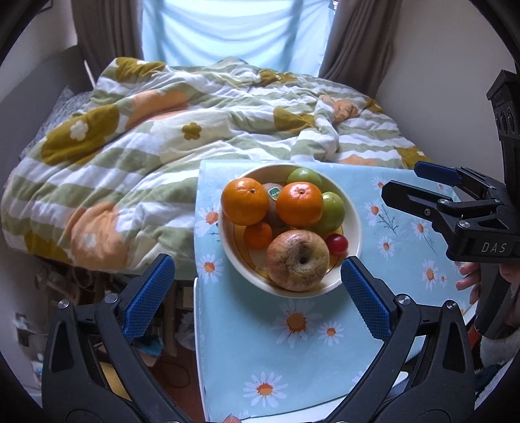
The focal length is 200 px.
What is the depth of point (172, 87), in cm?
62.8
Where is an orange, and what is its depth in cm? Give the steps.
Position in the image: (300, 200)
Edge pixels: (276, 205), (323, 205)
Size in pixels = 323 - 276 = 47 px
Physical size ~ 5.6 cm
Distance = focal length * physical size / size in pixels = 200 * 5.6 / 47 = 23.8 cm
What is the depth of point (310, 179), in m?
0.280
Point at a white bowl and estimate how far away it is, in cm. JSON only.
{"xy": [242, 262], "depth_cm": 23.4}
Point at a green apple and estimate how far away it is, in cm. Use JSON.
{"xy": [302, 173], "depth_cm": 28.2}
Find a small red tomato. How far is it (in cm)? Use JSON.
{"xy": [336, 243], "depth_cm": 24.8}
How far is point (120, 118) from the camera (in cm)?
54.4
